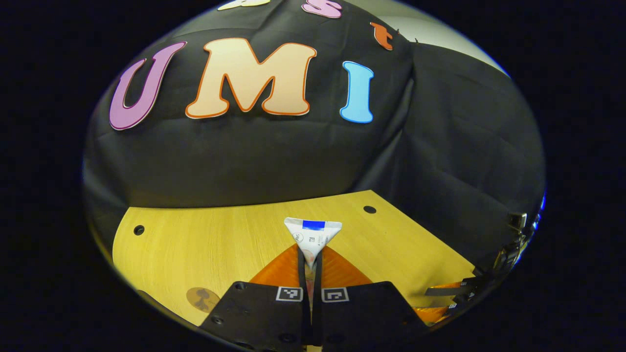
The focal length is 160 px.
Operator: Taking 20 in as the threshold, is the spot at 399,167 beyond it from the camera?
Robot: yes
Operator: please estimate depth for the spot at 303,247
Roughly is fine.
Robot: around 11 cm
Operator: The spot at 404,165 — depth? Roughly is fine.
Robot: around 60 cm
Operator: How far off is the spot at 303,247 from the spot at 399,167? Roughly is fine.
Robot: around 63 cm
